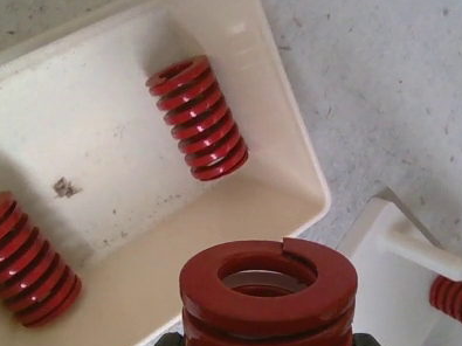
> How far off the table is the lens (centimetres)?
It's 22.3 cm up.
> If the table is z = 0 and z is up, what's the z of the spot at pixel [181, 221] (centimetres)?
It's 1.5 cm up.
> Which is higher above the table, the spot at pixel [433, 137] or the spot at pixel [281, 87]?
The spot at pixel [281, 87] is higher.
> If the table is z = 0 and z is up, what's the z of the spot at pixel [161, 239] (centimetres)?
Its height is 1.8 cm.
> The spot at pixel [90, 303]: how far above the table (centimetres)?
Its height is 3.2 cm.
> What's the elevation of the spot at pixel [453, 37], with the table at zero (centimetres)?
It's 0.0 cm up.
